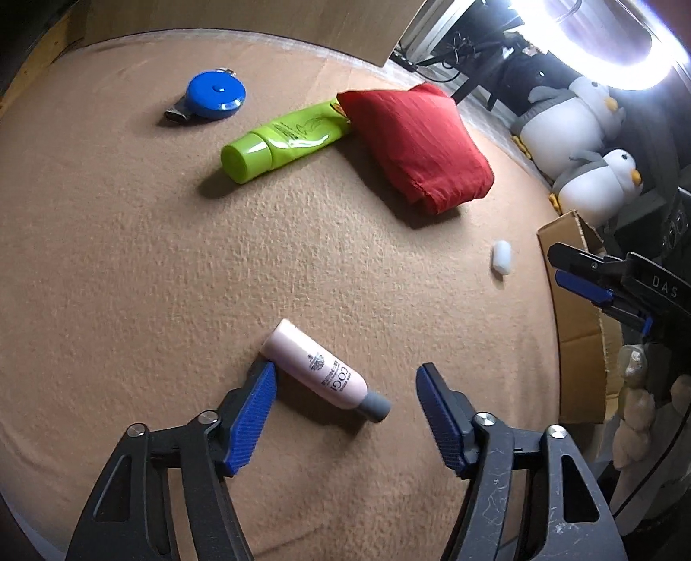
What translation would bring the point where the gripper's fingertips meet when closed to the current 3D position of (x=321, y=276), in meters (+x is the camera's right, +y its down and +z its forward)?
(-0.014, -0.045, 0.019)

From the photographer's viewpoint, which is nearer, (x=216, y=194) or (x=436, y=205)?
(x=216, y=194)

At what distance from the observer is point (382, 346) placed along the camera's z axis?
0.500 ft

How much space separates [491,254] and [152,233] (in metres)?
0.263

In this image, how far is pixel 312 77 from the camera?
0.204m

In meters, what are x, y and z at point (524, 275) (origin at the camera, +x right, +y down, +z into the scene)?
(0.188, -0.021, 0.237)

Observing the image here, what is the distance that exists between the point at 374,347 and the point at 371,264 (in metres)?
0.051

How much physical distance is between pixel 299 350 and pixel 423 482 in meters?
0.123

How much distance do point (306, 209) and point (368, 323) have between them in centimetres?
7.9

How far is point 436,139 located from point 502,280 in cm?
13.7

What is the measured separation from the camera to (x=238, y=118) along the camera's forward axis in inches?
6.23

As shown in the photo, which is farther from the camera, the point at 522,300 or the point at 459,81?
the point at 459,81

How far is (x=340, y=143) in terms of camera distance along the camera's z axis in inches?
7.31

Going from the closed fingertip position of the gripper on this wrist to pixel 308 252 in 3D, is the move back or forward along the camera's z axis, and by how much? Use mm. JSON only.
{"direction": "forward", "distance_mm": 20}

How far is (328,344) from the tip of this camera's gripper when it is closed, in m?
0.016

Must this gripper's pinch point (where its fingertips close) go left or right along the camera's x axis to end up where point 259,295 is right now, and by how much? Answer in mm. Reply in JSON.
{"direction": "left", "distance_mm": 46}

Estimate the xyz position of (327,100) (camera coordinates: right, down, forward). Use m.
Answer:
(-0.018, -0.179, 0.198)

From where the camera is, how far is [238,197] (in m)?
0.143

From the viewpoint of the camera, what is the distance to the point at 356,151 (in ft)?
0.620

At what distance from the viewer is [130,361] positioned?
0.320 ft

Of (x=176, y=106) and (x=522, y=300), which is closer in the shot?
(x=176, y=106)

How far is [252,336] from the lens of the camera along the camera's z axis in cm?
12.7

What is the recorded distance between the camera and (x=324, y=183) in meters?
0.169

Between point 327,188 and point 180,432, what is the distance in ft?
0.525

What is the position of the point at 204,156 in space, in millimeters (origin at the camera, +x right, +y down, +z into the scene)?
(-95, -92, 141)

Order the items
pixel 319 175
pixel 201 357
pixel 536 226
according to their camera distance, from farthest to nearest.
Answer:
1. pixel 536 226
2. pixel 319 175
3. pixel 201 357

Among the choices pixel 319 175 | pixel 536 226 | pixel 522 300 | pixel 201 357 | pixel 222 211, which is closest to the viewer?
pixel 201 357
